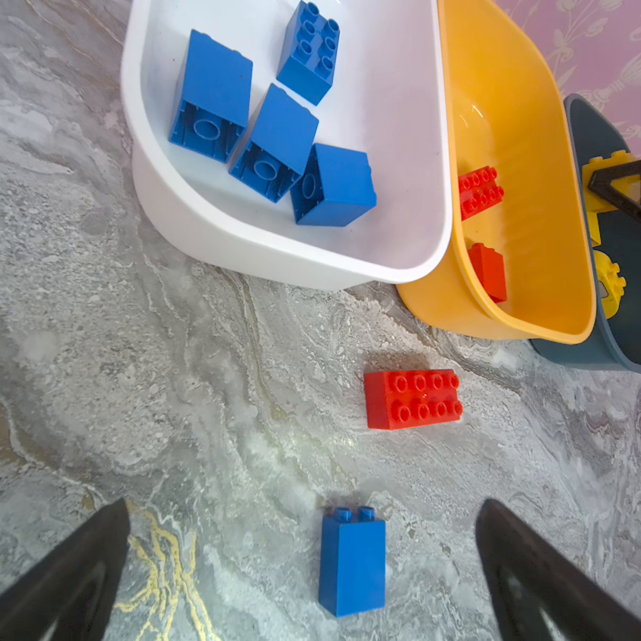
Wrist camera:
If a tool sweeps the blue lego seen at (212, 112) leftward in the camera image, does the blue lego seen at (212, 112) get closer to the small blue brick seen at (312, 34)?
Answer: no
Which would a vertical shutter slit moving right-to-left across the frame expose first, the small blue brick seen at (312, 34) or the blue lego seen at (212, 112)?
Answer: the small blue brick
